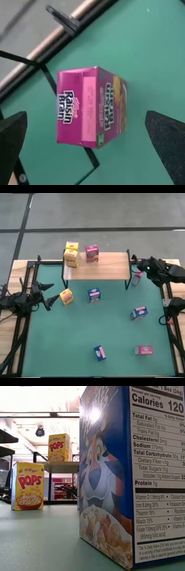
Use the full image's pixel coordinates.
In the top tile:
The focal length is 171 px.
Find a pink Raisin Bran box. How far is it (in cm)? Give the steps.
Position in the image: (88, 106)
Edge pixels: (91, 147), (92, 67)
Size in pixels = sqrt((92 - 91)^2 + (147 - 67)^2) = 80 px
Physical size ≈ 6.7 cm
Depth = focal length * physical size / size in pixels = 171 * 6.7 / 80 = 14.3 cm
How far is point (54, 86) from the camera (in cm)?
33.5
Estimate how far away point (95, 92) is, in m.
0.141
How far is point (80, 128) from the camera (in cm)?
14.3
